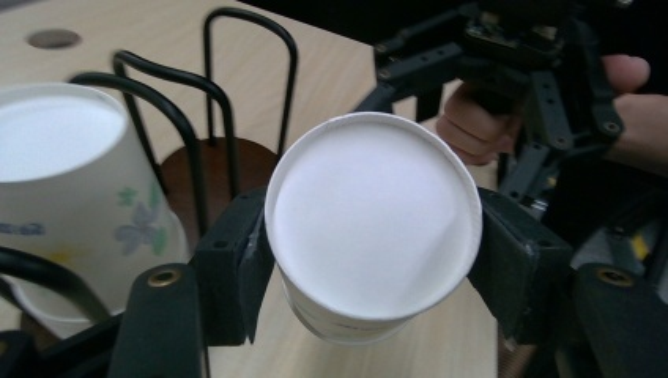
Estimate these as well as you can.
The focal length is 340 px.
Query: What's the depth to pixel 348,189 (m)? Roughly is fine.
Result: Looks like 0.08 m.
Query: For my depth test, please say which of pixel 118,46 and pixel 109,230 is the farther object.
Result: I'd go with pixel 118,46.
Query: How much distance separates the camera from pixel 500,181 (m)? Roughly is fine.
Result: 0.37 m from the camera.
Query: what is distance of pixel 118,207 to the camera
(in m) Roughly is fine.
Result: 0.13 m.
